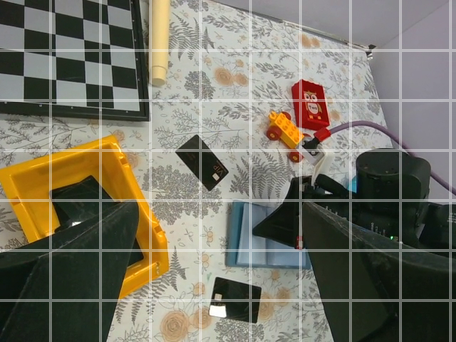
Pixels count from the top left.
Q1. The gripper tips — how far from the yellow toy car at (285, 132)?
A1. 16.2 inches

